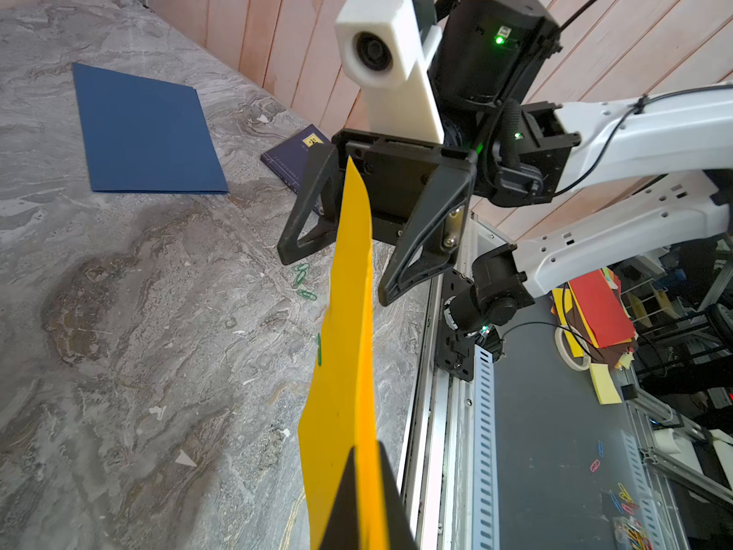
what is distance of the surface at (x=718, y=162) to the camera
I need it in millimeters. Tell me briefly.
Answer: 273 mm.
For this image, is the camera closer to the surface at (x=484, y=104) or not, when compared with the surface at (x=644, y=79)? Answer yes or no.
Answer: Yes
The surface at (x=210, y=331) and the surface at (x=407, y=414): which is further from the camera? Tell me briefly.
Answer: Farther: the surface at (x=407, y=414)
